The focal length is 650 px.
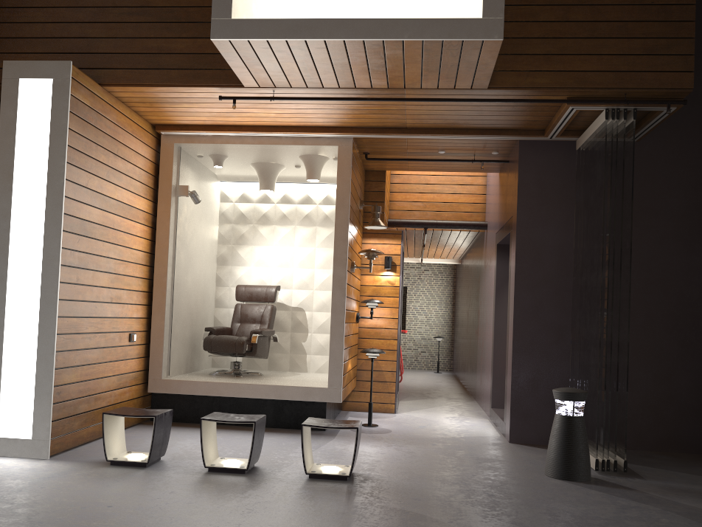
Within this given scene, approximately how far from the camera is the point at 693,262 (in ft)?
21.1

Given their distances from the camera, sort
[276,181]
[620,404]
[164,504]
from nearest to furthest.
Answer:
1. [164,504]
2. [620,404]
3. [276,181]

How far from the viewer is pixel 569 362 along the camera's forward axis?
6448 millimetres

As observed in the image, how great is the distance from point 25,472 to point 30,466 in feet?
0.59

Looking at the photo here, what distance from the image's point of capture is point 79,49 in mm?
5709

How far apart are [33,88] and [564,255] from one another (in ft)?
16.4

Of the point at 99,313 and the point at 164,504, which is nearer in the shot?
the point at 164,504

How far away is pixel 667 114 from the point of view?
5.28 metres

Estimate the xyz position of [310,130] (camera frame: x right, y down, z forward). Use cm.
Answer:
(-41, -132, 659)

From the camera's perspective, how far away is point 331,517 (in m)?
3.77

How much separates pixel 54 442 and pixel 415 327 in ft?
38.1

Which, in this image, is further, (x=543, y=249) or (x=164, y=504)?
(x=543, y=249)

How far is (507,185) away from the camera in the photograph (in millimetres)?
7392

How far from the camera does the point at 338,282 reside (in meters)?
6.59

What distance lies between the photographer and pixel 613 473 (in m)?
5.25

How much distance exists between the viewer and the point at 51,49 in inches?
226

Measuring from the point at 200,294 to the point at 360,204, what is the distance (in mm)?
2199

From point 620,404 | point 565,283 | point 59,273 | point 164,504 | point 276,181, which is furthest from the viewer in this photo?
point 276,181

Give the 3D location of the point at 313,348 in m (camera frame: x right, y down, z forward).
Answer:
(-0.47, 1.07, 8.24)

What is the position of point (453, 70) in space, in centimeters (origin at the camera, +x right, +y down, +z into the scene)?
(77, -145, 499)

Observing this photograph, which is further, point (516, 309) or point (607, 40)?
point (516, 309)

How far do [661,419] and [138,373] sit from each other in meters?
5.19

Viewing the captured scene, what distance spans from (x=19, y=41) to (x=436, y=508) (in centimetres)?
516
